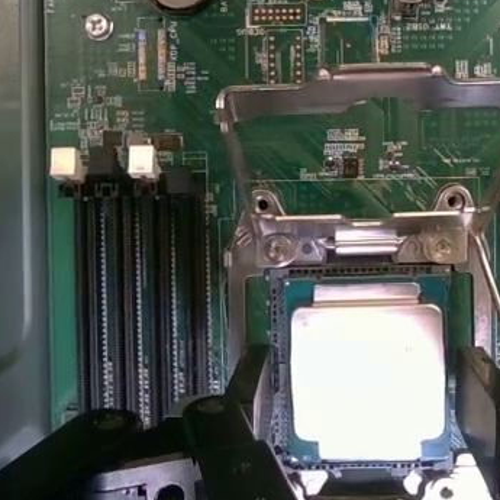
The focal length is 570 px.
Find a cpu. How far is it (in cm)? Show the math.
Pixel: (368, 371)
Opposite edges: (362, 278), (366, 462)
Size in the image = √((366 - 362)² + (462 - 278)²) = 184 px
True size ≈ 5.2 cm
Depth = focal length · true size / size in the image = 570 · 5.2 / 184 = 16.1 cm
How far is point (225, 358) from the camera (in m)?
0.166
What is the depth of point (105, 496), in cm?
8.6
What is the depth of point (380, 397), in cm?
16.0
